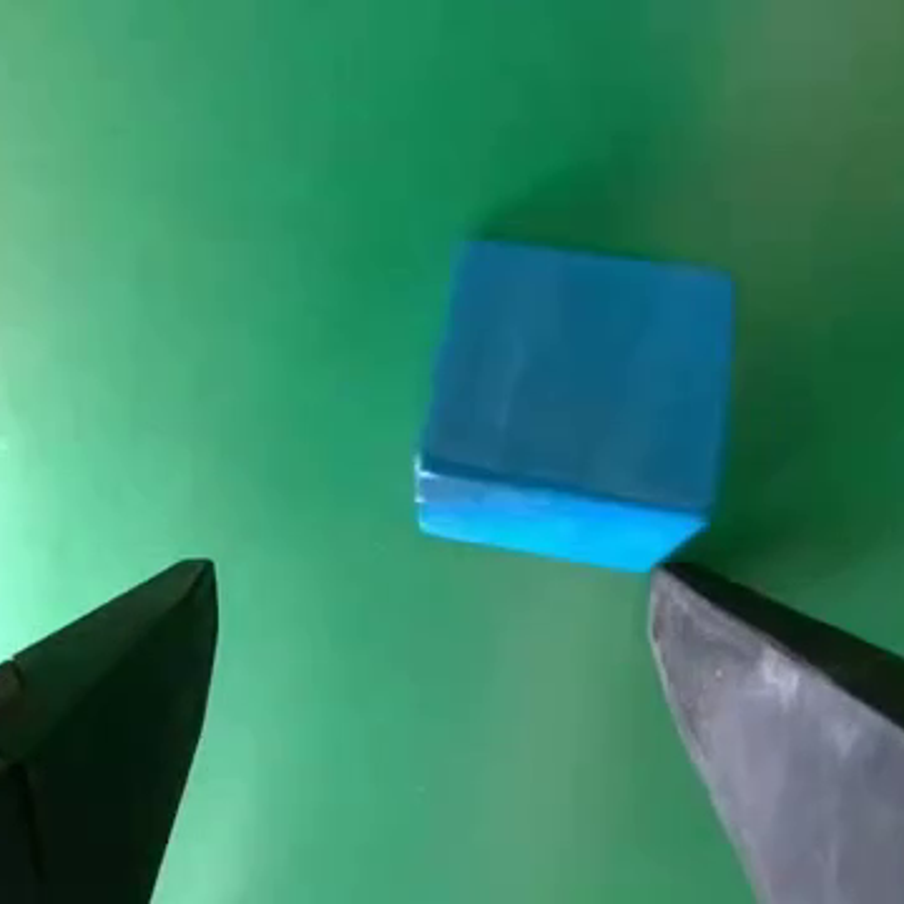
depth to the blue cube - 2.9 inches.
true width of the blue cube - 1.1 inches.
